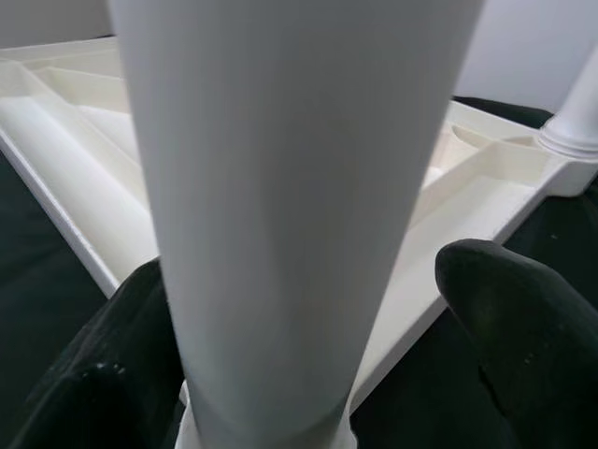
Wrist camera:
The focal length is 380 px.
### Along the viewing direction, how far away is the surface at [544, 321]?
Around 6.4 cm

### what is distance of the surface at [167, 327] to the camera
Around 6.5 cm

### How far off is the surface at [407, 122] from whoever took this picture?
Around 4.6 cm

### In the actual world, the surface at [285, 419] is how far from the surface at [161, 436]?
Around 2.0 cm

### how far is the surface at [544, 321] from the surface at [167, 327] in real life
Around 6.4 cm

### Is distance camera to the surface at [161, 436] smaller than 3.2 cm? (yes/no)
No

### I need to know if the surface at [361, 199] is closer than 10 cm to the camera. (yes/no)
Yes

